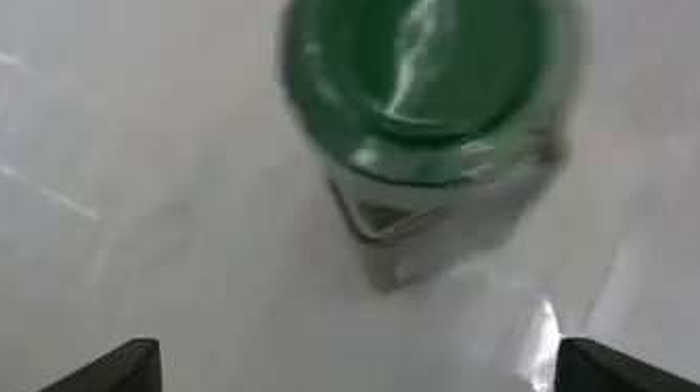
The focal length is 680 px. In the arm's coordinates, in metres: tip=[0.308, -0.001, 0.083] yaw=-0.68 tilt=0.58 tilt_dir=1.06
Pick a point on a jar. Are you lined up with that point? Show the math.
Jar: at (430, 53)
Spot straight below the gripper: (370, 381)
Offset right in the picture ≈ 0.011 m
Offset up in the picture ≈ 0.044 m
Picture right, in the arm's axes = (cos(yaw), sin(yaw)) = (cos(-0.68), sin(-0.68)) = (0.778, -0.629)
Picture up, in the arm's axes = (-sin(yaw), cos(yaw)) = (0.629, 0.778)
Move = offset right × picture right + offset up × picture up = 0.011 × (0.778, -0.629) + 0.044 × (0.629, 0.778) = (0.036, 0.027) m
New position = tip + move = (0.308, -0.001) + (0.036, 0.027) = (0.344, 0.026) m
Length of the move = √(0.036² + 0.027²) = 0.045 m
Lined up (within 0.02 m)? 0.045 ≥ 0.02, so no
